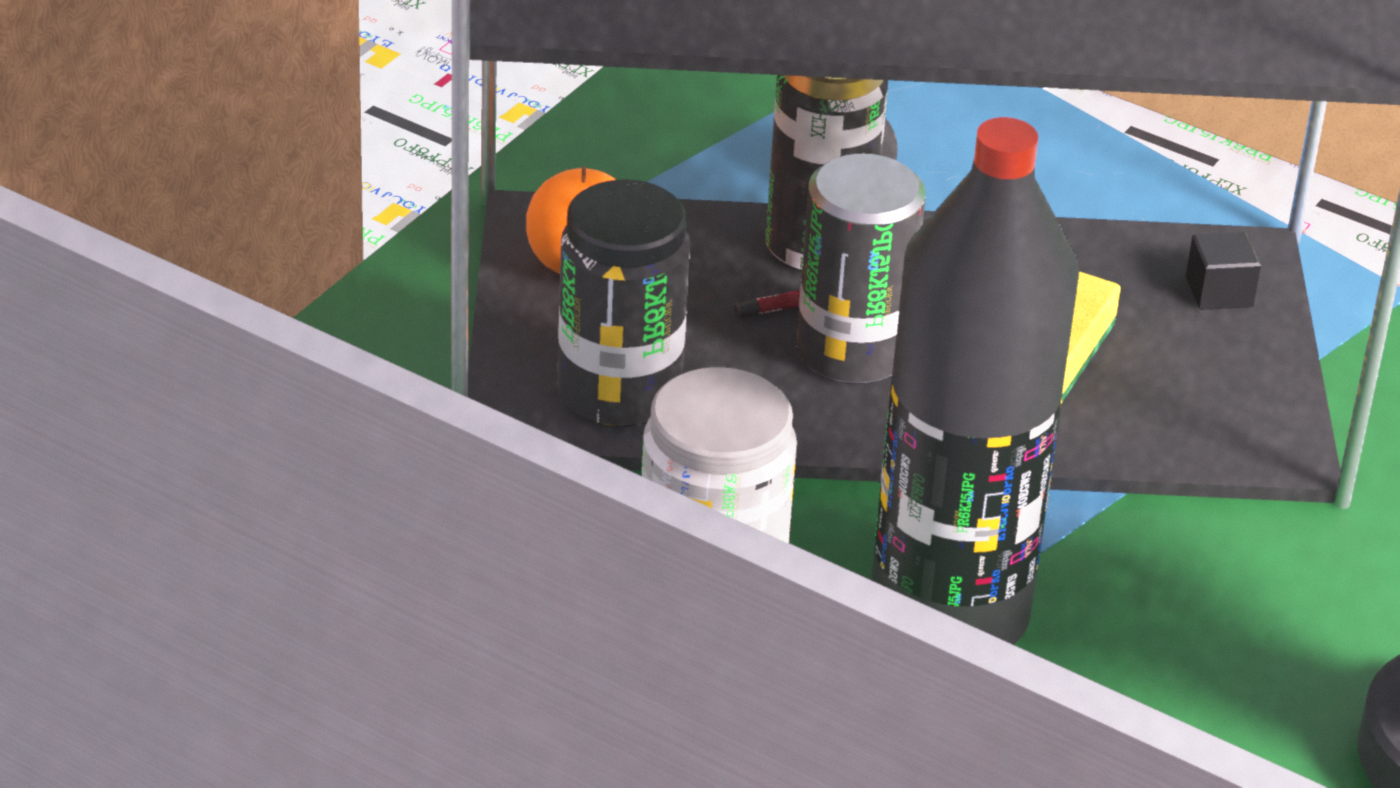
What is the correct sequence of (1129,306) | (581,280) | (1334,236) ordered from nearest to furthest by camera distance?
1. (581,280)
2. (1129,306)
3. (1334,236)

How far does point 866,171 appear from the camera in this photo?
199.9 cm

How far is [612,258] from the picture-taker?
1.927 meters

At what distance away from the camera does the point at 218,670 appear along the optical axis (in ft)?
5.948

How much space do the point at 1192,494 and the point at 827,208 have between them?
0.262m

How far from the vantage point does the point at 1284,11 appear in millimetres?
1872

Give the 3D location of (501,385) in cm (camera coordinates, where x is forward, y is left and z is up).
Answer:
(202.9, 11.4, 0.5)

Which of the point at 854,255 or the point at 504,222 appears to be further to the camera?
the point at 504,222

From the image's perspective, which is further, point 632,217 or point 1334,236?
point 1334,236

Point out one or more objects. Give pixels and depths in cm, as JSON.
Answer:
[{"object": "jar", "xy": [621, 300], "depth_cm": 194.0}, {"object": "can", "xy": [855, 265], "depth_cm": 198.6}]

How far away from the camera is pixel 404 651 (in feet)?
5.633

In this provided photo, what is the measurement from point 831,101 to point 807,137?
28 mm

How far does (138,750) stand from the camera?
1.894 m

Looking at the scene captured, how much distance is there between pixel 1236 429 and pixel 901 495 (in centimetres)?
28.4

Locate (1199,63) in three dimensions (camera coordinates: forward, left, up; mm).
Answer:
(1830, -259, 171)

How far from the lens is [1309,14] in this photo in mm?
1871

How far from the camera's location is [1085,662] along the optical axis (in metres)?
1.886

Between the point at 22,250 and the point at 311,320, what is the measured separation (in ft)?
1.252
